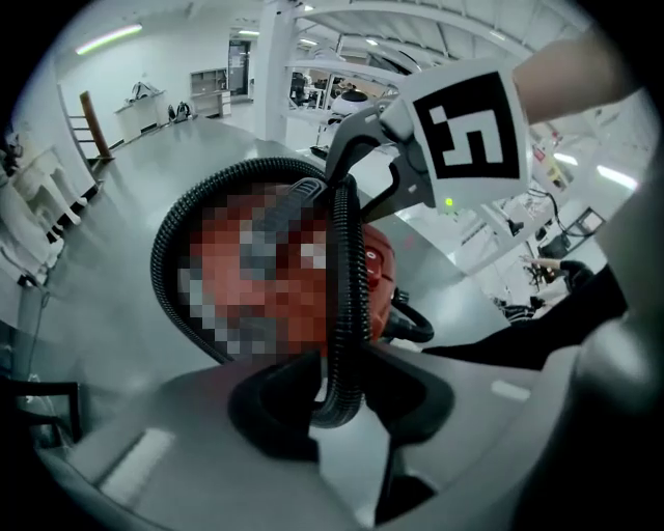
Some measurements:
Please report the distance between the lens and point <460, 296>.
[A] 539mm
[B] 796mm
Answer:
[B] 796mm
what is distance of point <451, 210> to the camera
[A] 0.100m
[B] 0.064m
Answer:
[A] 0.100m
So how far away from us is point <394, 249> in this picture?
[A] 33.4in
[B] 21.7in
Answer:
[A] 33.4in
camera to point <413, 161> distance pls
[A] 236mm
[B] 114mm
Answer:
[B] 114mm
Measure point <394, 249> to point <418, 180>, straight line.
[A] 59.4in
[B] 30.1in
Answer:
[B] 30.1in
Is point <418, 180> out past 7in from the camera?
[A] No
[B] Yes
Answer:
[A] No
